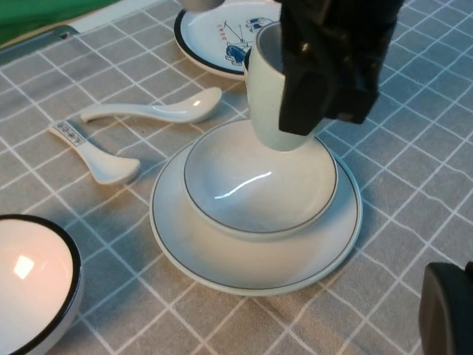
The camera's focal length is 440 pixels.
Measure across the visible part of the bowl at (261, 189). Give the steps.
Real size ≈ 12.3 cm
Edge pixels: (185, 163), (330, 202)
Size in the image = √((330 − 185)² + (202 − 163)²) = 150 px
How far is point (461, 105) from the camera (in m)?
0.518
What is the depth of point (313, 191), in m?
0.383
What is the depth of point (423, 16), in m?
0.638
